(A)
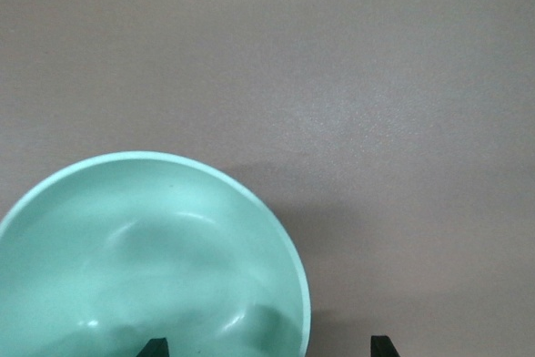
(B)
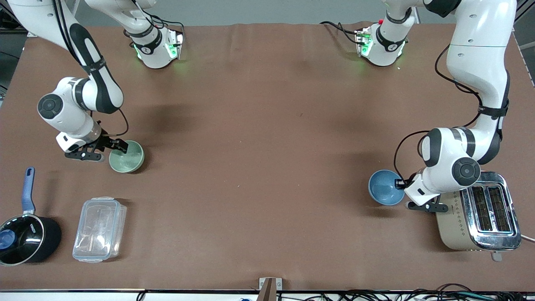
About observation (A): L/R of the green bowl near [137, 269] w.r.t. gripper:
left
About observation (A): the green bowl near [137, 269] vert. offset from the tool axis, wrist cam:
up by 3 centimeters
